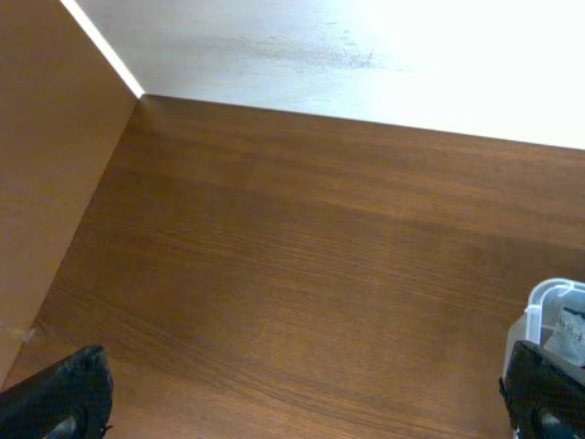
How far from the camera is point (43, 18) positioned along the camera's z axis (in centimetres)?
54.6

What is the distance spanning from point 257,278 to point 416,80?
0.336 m

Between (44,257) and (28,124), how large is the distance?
7.54 inches

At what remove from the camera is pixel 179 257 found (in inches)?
23.81

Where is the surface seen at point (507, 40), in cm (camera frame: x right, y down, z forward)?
(23.0, -19.0, 42.3)

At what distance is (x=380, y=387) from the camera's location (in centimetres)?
48.4

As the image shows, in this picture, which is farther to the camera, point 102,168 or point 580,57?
point 102,168

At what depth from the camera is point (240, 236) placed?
0.599 m

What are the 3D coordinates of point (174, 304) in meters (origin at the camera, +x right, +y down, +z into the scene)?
(-0.163, 0.119, 0.578)

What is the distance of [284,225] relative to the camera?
59.2cm

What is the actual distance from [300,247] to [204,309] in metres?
0.156

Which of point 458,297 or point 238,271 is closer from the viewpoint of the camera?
point 458,297

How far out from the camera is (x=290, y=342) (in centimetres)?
52.6

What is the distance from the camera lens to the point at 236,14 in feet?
1.658

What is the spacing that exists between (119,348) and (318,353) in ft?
0.902

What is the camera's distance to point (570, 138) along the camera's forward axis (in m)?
0.532

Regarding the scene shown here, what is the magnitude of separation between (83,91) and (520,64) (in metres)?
0.597

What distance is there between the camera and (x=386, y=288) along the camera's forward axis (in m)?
0.527

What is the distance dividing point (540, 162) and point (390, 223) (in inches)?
8.95

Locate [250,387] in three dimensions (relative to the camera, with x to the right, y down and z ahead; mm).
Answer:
(-52, 211, 514)

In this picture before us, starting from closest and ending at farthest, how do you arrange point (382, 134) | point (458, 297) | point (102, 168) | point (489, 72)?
point (489, 72) → point (458, 297) → point (382, 134) → point (102, 168)

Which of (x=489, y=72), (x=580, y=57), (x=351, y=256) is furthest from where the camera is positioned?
(x=351, y=256)

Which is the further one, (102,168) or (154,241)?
(102,168)
